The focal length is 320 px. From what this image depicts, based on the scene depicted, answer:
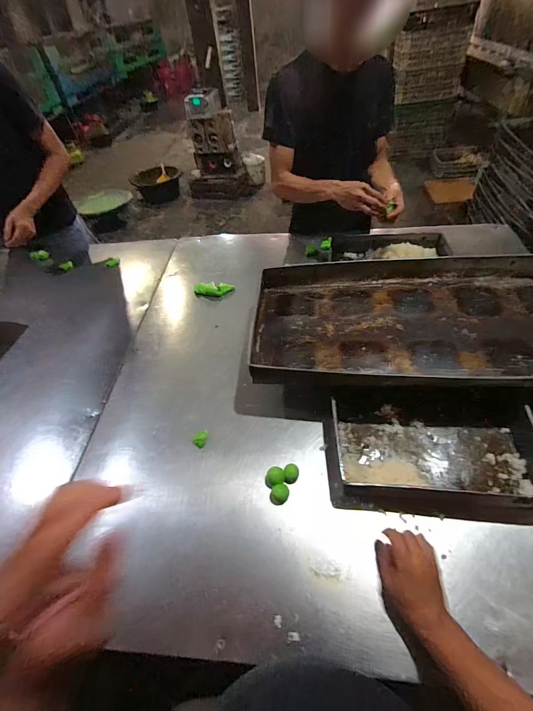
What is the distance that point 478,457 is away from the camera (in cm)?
64.3

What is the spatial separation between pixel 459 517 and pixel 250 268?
0.944m

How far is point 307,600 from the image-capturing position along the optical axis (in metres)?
0.529

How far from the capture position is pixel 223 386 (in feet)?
2.666

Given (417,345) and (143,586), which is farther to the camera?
(417,345)

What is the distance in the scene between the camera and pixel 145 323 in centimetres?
100.6

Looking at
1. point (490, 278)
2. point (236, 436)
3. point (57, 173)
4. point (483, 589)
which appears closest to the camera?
point (483, 589)

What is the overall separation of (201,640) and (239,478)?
25.4cm

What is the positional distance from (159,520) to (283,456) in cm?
27.2

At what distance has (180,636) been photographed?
1.648ft

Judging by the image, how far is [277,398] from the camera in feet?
2.518

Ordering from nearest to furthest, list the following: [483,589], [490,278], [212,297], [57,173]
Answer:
[483,589]
[490,278]
[212,297]
[57,173]

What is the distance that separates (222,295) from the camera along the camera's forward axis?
106.4cm

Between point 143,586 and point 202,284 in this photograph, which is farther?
point 202,284

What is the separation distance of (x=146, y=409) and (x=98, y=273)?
109.1cm

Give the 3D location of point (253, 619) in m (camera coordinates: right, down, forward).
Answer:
(-0.022, 0.426, 0.519)

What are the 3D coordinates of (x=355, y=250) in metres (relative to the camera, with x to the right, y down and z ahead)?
(0.314, -0.372, 1.136)

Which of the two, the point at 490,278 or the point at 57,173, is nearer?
the point at 490,278

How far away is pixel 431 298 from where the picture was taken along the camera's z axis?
2.791ft

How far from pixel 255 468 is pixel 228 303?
0.540 m

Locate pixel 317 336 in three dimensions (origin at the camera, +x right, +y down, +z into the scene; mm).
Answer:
(129, -48, 806)

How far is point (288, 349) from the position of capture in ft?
2.593

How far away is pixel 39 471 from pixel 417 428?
82.6 cm
